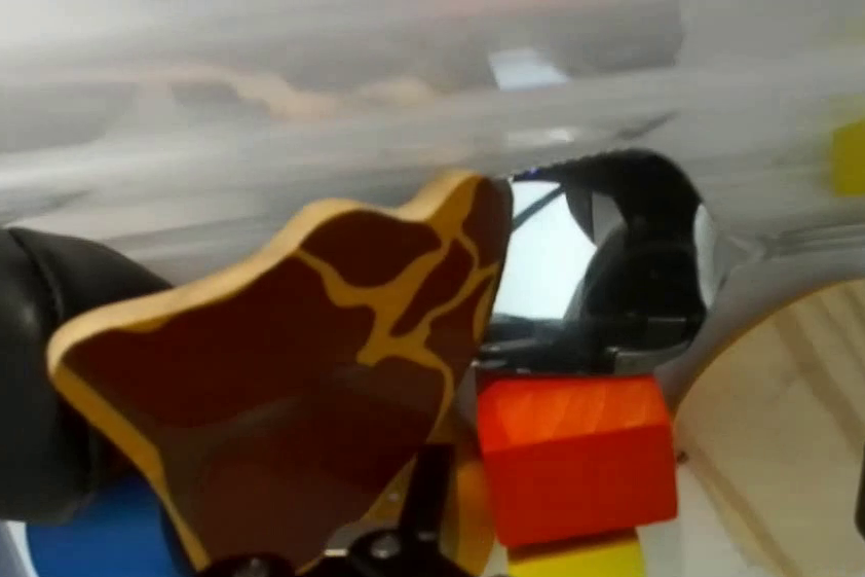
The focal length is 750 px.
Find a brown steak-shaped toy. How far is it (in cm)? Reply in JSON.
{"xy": [301, 401], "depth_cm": 14.1}
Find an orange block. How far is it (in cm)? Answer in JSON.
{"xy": [577, 474], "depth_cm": 16.6}
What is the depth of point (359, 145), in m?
0.163
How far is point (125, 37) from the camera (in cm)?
15.6
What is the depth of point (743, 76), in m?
0.160
